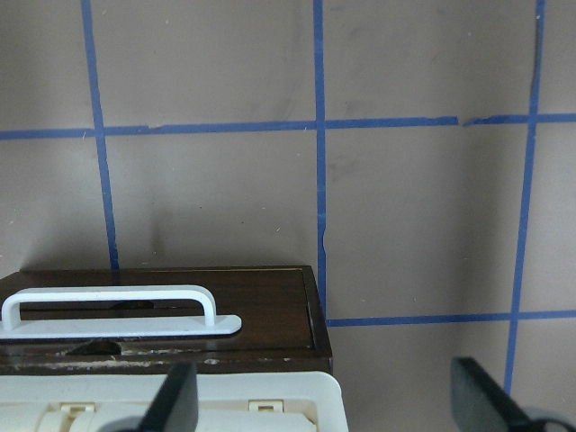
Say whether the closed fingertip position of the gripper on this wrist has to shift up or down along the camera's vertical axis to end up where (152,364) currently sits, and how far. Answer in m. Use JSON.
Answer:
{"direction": "down", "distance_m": 0.045}

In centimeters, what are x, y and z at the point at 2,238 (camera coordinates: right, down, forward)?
(-33.7, 2.9, 47.9)

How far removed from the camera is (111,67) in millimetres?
444

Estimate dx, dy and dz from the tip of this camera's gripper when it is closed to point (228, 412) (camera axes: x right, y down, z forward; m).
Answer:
(-0.050, 0.061, 0.092)

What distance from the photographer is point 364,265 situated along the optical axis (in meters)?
0.495

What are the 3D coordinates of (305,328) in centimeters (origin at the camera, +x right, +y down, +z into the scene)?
(1.0, 9.3, 33.7)

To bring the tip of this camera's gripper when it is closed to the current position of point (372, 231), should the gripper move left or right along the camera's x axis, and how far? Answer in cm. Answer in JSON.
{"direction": "right", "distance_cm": 8.1}

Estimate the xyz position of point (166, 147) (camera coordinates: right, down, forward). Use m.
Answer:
(-0.141, -0.074, 0.462)

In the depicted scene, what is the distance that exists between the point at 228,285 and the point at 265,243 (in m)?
0.075

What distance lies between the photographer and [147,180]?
1.539 ft

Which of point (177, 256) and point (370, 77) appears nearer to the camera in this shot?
point (370, 77)

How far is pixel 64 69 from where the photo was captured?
0.442 metres

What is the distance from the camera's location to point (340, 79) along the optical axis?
1.480ft

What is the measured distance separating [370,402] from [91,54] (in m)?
0.526

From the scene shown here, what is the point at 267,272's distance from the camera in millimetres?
472

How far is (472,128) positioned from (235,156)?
0.267 m

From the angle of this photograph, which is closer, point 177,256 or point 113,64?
point 113,64

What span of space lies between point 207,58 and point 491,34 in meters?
0.306

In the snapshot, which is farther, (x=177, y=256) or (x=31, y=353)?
(x=177, y=256)

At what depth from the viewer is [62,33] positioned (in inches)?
17.13

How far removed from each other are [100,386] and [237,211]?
24.3 centimetres

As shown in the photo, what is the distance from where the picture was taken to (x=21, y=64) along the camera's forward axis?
0.440 meters

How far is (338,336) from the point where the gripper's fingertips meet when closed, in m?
0.368

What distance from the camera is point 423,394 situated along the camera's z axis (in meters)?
0.532

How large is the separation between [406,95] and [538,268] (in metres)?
0.265
